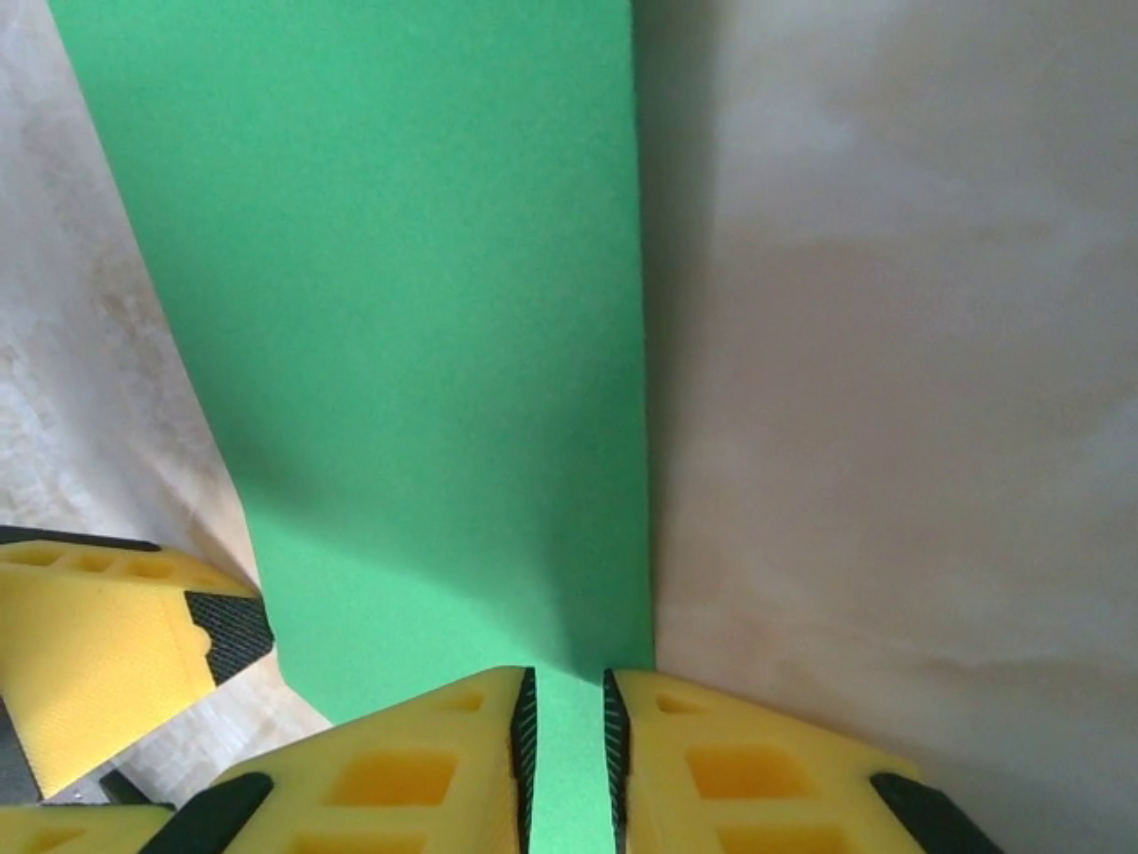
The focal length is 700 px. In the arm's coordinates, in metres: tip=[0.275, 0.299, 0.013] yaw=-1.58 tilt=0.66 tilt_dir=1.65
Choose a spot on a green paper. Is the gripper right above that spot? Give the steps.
Green paper: pixel (381, 194)
Spot straight below the gripper: (586, 685)
Gap right in the image: about -0.030 m
Gap up in the image: about 0.062 m
Image right, in the arm's axes = (cos(yaw), sin(yaw)) = (cos(-1.58), sin(-1.58)) = (-0.009, -1.000)
Image up, in the arm's axes = (-sin(yaw), cos(yaw)) = (1.000, -0.009)
Move = gap right * image right + gap up * image up = -0.030 * (-0.009, -1.000) + 0.062 * (1.000, -0.009) = (0.062, 0.029) m
Target = tip + move = (0.275, 0.299) + (0.062, 0.029) = (0.337, 0.328) m
Length of the move = sqrt(0.062^2 + 0.029^2) = 0.068 m
Lined up (within 0.02 m)? 0.068 >= 0.02, so no
